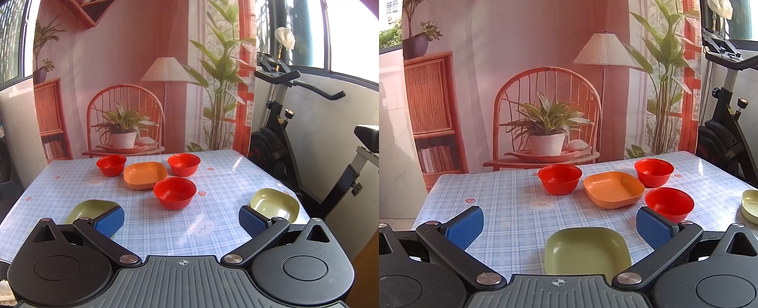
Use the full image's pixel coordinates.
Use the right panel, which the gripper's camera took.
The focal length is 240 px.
### Tell me how far into the scene the printed backdrop @ (x=546, y=63) sits, measured from the camera. Use a full sentence.
The distance between the lens and the printed backdrop @ (x=546, y=63) is 794 mm.

### Compute the depth of the green square plate @ (x=587, y=250) in camera coordinates. Use a full sentence.
The depth of the green square plate @ (x=587, y=250) is 416 mm.

### Work out how far the orange square plate @ (x=613, y=190) is from the camera's viewpoint. Use a full sentence.
The orange square plate @ (x=613, y=190) appears at a camera distance of 633 mm.

### Relative to the camera, is the checked table @ (x=499, y=200) farther off than the point at (x=623, y=86)? True or false?
false

### I want to know how far the point at (x=543, y=54) is from the camera. Use a full sentence.
The image puts the point at (x=543, y=54) at a depth of 777 mm.

### Compute the depth of the point at (x=611, y=95) in camera coordinates. Use a full sentence.
From the viewpoint of this photo, the point at (x=611, y=95) is 894 mm away.

